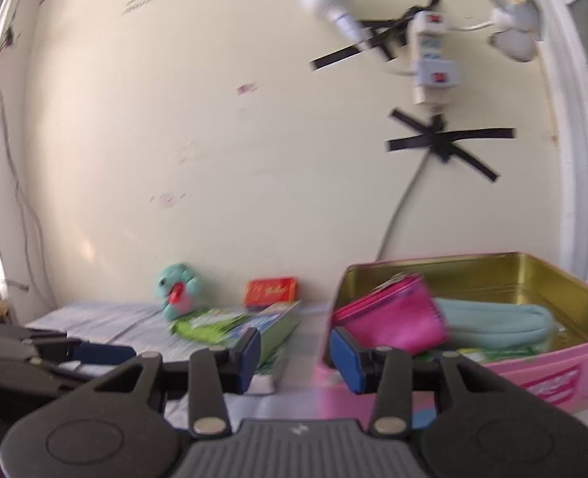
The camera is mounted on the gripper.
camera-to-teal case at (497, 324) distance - 245 millimetres
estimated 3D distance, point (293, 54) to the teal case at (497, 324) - 484 millimetres
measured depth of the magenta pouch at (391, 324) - 249 millimetres
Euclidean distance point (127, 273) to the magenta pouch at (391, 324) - 575 millimetres
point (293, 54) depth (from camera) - 446 millimetres
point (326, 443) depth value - 49 millimetres
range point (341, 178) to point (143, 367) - 432 millimetres
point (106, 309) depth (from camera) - 585 millimetres
